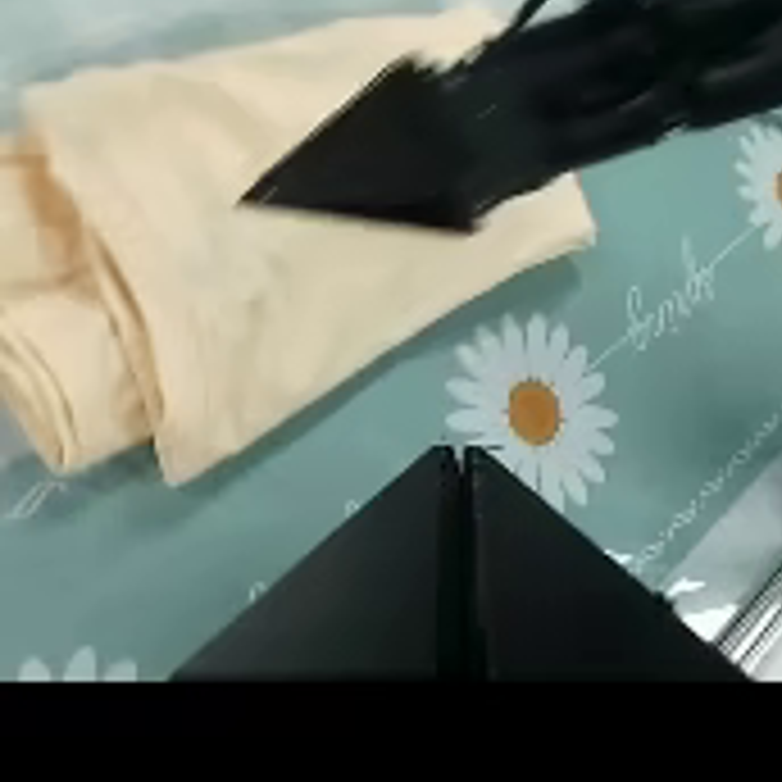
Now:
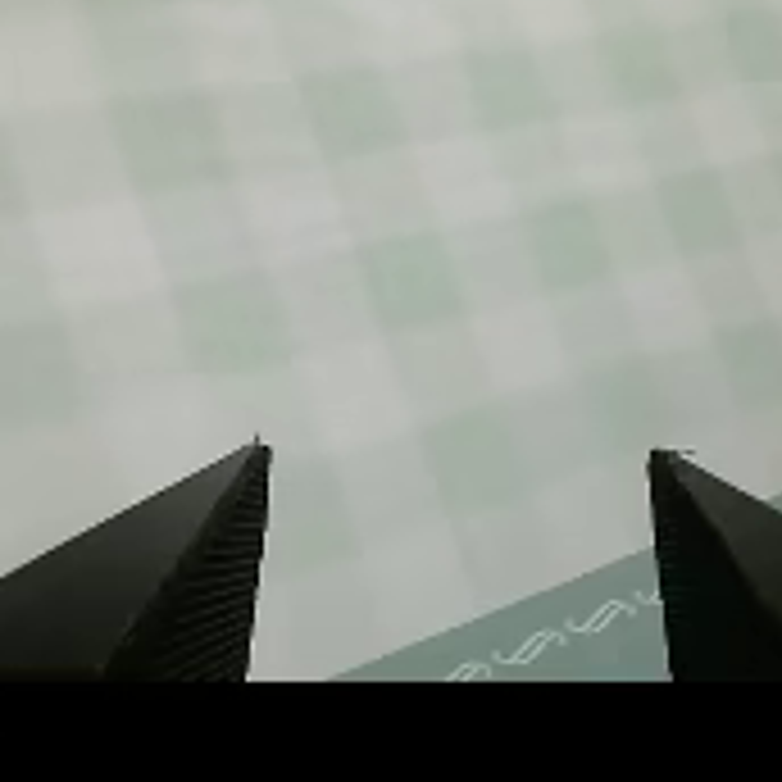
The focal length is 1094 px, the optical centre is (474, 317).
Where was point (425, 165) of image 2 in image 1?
out of view
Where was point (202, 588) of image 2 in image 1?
on the gripper
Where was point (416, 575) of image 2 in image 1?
out of view
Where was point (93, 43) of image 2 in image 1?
out of view
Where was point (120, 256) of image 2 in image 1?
out of view
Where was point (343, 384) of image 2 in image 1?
out of view
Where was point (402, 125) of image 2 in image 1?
out of view
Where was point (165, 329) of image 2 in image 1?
out of view
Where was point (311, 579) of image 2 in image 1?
out of view
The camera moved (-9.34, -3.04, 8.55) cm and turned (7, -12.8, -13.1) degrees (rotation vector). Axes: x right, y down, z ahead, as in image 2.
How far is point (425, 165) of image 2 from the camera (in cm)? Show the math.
Match in image 1: out of view, so can't triangulate
Depth by eye ≈ 46.3 cm
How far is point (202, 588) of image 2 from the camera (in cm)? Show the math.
Match in image 1: it moves with the camera, so can't triangulate
Depth by eye ≈ 9.5 cm
